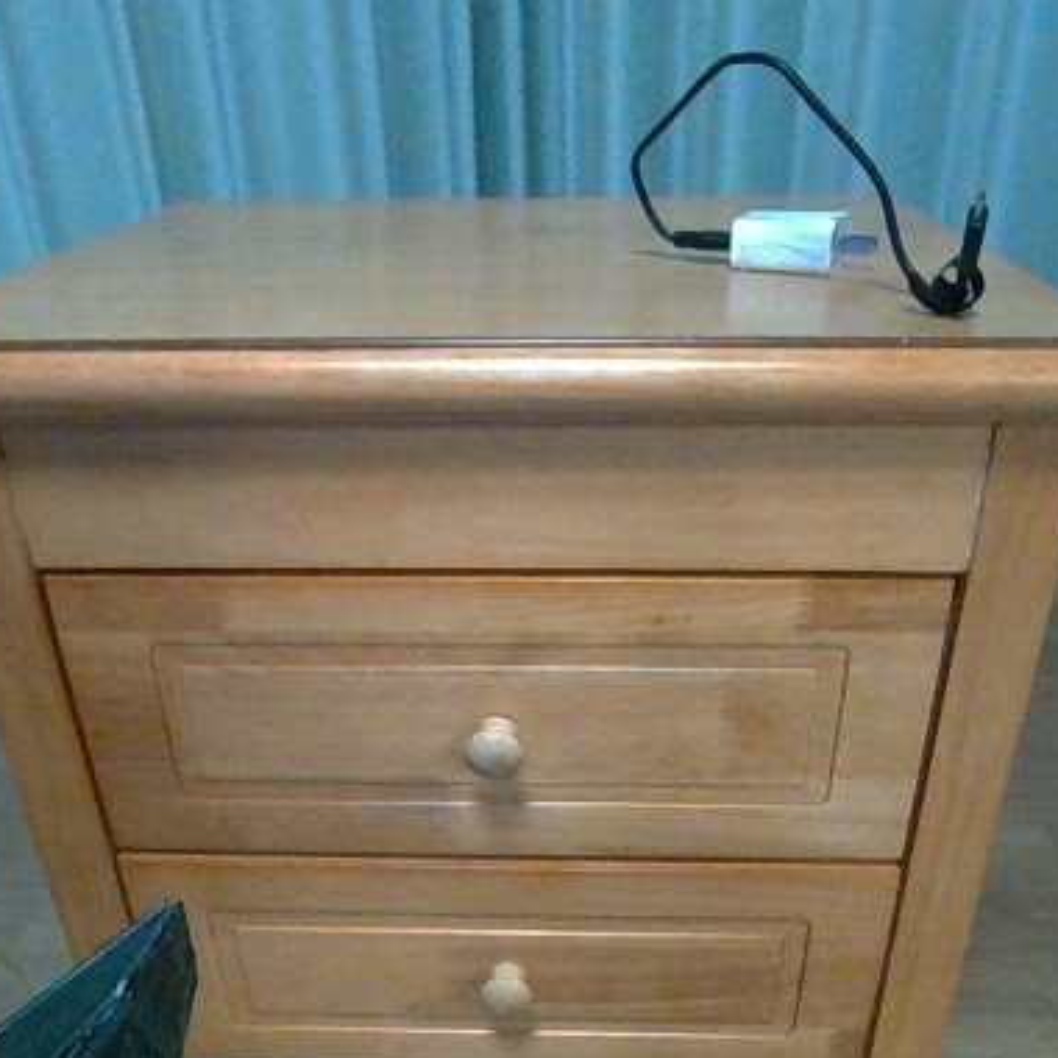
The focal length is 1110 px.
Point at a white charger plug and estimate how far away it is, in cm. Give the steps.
Location: (792, 243)
Opposite edges: (731, 237), (837, 243)
Span in the image = sqrt((837 - 731)**2 + (243 - 237)**2) = 106 px
True span ~ 4.5 cm
Depth = focal length * true span / span in the image = 1110 * 4.5 / 106 = 47.1 cm
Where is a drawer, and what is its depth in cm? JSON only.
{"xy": [499, 714], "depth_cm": 47.1}
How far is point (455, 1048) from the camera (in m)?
0.578
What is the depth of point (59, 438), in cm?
41.3
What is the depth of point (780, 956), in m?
0.536
